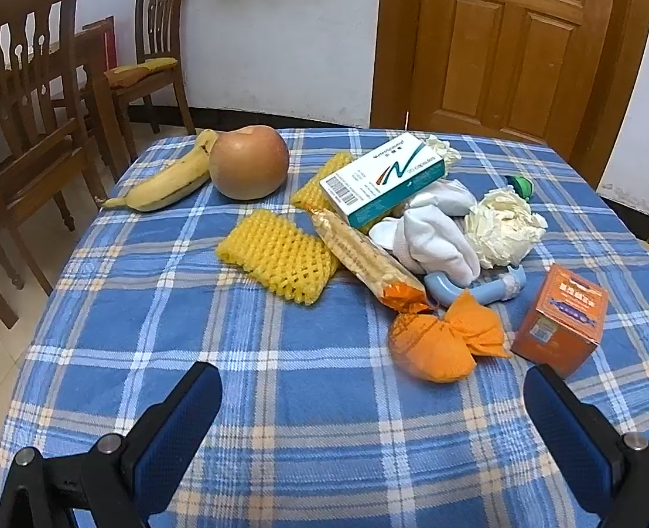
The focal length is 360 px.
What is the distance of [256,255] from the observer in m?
0.239

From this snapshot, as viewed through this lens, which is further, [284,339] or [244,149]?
[244,149]

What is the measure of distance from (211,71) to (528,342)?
6.055 feet

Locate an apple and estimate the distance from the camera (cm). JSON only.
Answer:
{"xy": [249, 162], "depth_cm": 28.3}

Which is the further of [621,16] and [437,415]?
[621,16]

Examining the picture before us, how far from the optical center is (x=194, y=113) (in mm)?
1791

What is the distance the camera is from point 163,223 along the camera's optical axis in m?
0.300

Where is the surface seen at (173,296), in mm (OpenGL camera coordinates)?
(-107, -22, -239)

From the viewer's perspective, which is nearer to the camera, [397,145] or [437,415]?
[437,415]

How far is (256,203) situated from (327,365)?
0.173 meters

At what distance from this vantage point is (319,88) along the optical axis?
55.55 inches

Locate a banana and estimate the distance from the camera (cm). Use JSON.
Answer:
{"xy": [166, 185], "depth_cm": 30.1}

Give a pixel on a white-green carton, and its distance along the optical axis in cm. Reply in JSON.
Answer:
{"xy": [386, 182], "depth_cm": 26.0}

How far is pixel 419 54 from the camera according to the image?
1.336 metres

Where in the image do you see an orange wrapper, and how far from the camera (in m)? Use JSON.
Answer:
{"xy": [441, 340], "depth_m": 0.178}

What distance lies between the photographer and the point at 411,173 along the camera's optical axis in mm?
257

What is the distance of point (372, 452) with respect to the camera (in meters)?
0.162

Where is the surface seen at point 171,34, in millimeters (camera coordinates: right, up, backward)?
(-762, 1058, -1332)

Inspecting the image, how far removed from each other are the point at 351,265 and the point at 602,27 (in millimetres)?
1510

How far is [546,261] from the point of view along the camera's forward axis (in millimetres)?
257

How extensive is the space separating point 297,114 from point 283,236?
4.750 ft

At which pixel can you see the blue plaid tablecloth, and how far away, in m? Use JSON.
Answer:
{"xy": [321, 437], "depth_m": 0.169}

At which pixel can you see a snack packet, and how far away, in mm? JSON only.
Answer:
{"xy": [365, 258], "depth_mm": 216}
